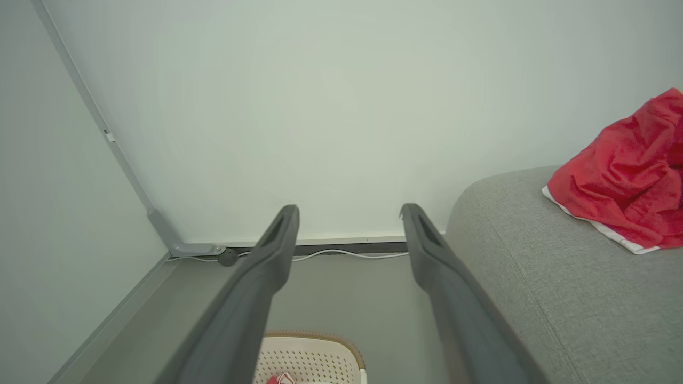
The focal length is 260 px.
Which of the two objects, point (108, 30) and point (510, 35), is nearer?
point (510, 35)

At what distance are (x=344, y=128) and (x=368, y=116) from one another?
61 millimetres

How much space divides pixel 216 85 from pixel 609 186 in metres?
0.680

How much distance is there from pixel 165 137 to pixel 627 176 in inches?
33.42

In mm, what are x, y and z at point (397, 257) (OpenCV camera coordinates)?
(156, 183, 721)

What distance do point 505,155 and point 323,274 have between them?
527mm

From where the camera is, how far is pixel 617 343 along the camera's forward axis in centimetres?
18.4

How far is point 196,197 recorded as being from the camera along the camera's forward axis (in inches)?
29.29

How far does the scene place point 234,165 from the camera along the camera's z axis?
67.8cm

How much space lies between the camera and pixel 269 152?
0.649m

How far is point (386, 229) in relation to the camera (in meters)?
0.717

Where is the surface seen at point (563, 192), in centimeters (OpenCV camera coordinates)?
(25.8, 0.3, 29.8)

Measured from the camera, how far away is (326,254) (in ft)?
2.536

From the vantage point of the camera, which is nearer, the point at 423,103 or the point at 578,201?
the point at 578,201

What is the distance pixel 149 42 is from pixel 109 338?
704 mm

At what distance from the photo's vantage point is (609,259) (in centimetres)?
23.7

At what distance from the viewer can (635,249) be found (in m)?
0.229

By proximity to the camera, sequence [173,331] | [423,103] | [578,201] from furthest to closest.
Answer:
1. [173,331]
2. [423,103]
3. [578,201]

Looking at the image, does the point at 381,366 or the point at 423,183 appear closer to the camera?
the point at 381,366

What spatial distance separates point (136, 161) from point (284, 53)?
0.517 m

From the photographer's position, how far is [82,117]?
0.596 meters

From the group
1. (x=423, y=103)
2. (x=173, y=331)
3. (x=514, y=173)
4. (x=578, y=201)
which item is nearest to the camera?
(x=578, y=201)

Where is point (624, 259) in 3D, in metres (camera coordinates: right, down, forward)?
(0.262, 0.064, 0.231)
